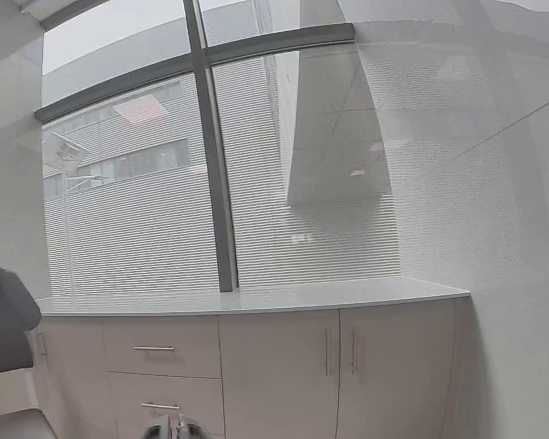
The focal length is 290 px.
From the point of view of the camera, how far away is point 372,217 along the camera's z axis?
138.9cm

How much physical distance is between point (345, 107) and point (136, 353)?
55.71 inches

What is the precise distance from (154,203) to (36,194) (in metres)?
0.871

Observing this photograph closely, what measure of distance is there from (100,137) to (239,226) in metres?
1.001

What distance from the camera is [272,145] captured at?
1436mm

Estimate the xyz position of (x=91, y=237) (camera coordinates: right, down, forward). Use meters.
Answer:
(-1.053, 0.079, 1.476)

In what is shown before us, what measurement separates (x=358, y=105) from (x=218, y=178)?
0.757 metres

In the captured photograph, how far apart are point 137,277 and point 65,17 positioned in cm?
202.7

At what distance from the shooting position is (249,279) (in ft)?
4.506

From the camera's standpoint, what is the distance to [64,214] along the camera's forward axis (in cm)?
150.1

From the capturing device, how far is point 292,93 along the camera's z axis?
1.453m

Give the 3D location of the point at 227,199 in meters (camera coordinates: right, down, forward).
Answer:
(-0.215, -0.096, 1.395)

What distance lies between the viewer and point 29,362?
0.716m

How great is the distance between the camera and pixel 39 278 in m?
1.369

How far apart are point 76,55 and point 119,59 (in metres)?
0.396

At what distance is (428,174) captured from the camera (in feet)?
4.552

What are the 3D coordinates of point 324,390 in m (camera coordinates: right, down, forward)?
(0.188, 0.520, 0.854)

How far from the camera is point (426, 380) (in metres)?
0.848

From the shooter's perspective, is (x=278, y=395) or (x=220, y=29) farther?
(x=220, y=29)

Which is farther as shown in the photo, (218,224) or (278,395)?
(218,224)
